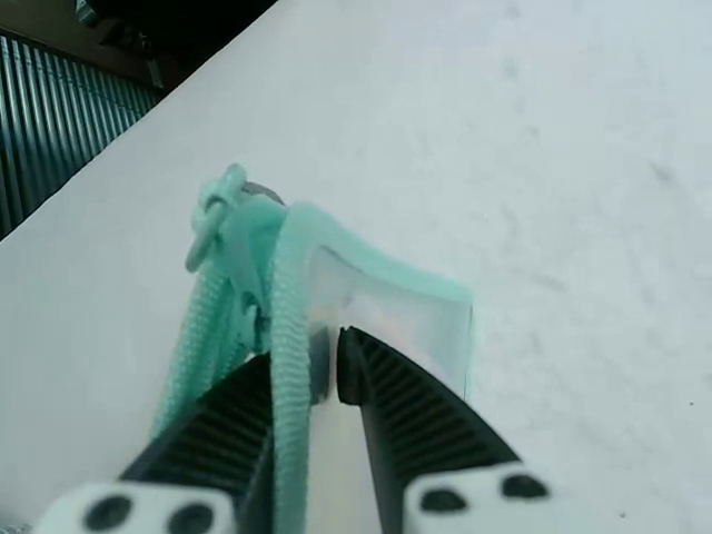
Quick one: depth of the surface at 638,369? around 23.3 cm
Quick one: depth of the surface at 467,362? around 26.6 cm
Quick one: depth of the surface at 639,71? around 24.2 cm
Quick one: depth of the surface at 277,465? around 9.6 cm
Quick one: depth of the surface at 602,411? around 23.9 cm
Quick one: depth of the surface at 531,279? around 25.7 cm
